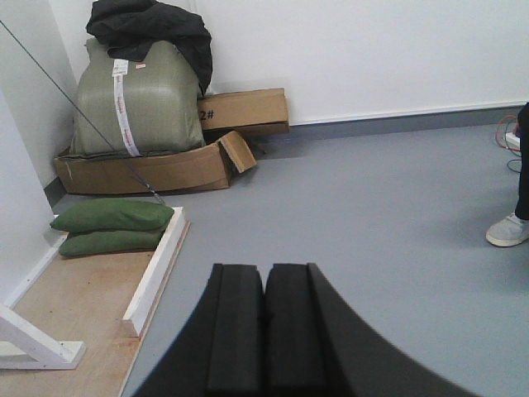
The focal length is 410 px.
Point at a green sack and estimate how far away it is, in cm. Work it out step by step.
Position in the image: (96, 214)
Endpoints: (57, 216), (172, 212)
Span in pixels = sqrt((172 - 57)**2 + (216 - 212)**2) = 115 px
Real span ~ 46.6 cm
Distance from the camera = focal length * real span / span in pixels = 410 * 46.6 / 115 = 166.1 cm
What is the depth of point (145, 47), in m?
2.044
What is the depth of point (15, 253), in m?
1.543
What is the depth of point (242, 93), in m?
2.338
